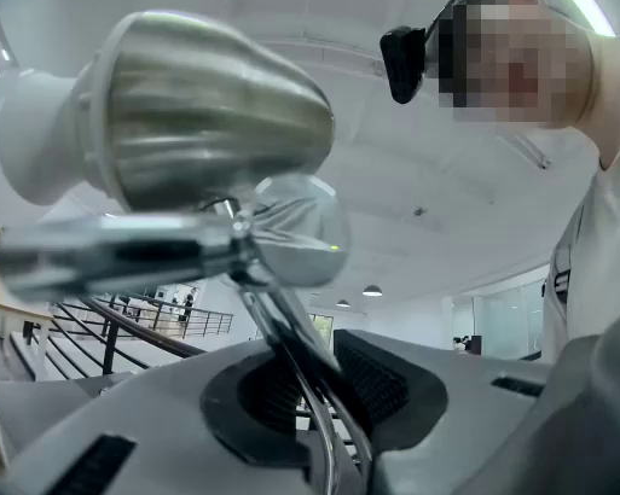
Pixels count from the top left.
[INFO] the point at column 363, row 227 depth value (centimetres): 423.4
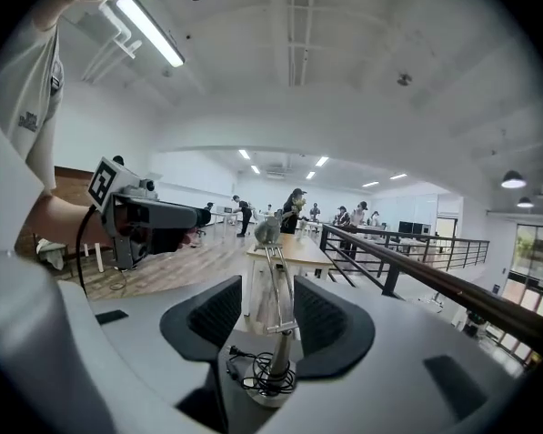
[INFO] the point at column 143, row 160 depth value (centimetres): 222.6
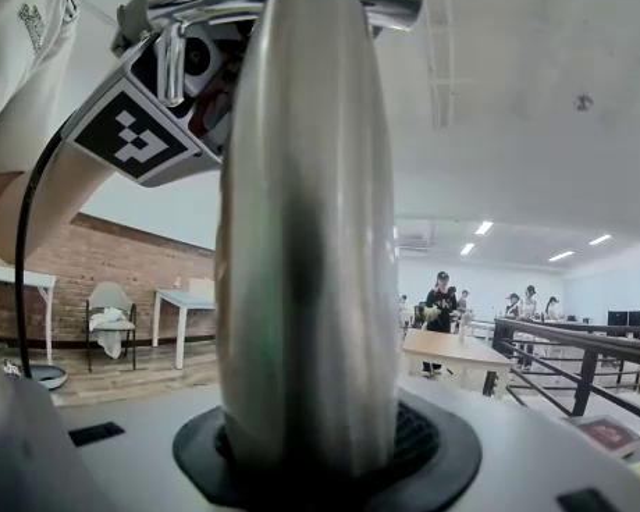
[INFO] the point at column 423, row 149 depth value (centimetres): 253.2
